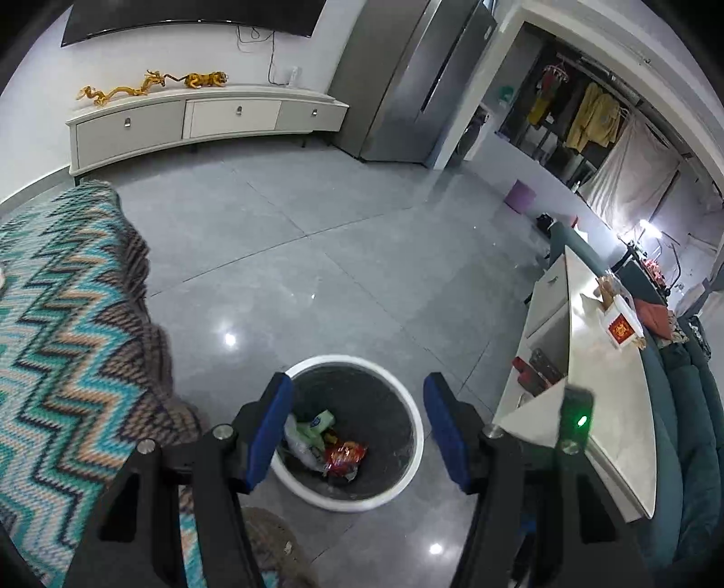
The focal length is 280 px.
Ranking the red snack wrapper near <346, 455> and the long white cabinet near <204, 122> by distance from the camera, which comes out farther? Format: JSON
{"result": "long white cabinet"}

How far is the red snack wrapper near <346, 455> located from the pale green packet near <317, 423>, in inches? Format: JSON
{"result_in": 3.3}

Is it more than 30 inches from the camera to the grey tiled floor near <353, 253>? Format: JSON
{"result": true}

Can you tell how far pixel <264, 417> is from the camera, in inches? Format: JSON
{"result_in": 3.3}

Depth reading at the pale green packet near <317, 423>, in inches? Format: JSON
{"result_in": 19.6}

Determine whether the white-rimmed trash bin near <397, 491> is located at a distance greater than 7 inches from the camera. Format: JSON
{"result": true}

Depth order question: does pixel <182, 97> come after pixel <215, 335> going away from the camera? Format: JSON
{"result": true}

how far away is pixel <417, 166> from the camera in this shot
[inches] Format: JSON
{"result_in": 92.8}

